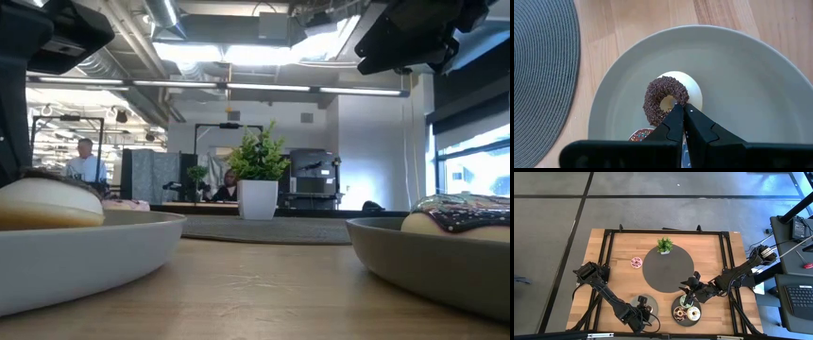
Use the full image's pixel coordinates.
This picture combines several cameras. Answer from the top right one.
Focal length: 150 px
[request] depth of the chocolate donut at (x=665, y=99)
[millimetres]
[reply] Roughly 133 mm.
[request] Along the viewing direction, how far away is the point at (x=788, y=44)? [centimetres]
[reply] Estimated at 13.3 cm.
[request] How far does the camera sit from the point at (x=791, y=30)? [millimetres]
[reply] Approximately 133 mm.
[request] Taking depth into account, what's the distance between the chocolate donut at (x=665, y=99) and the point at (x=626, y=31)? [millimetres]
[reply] ~100 mm
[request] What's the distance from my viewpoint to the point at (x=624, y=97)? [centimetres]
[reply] 16.7 cm from the camera.
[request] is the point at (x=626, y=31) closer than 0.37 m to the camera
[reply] yep
